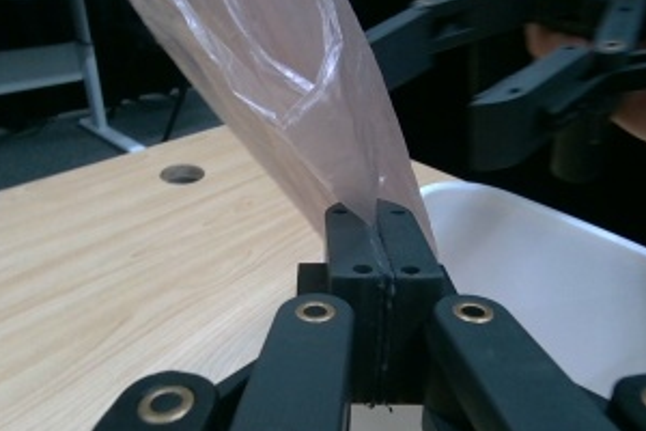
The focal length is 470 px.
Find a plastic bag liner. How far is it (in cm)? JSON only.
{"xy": [259, 33], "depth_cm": 10.7}
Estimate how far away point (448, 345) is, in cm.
7.1
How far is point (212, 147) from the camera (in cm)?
60.3
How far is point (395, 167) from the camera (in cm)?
13.8
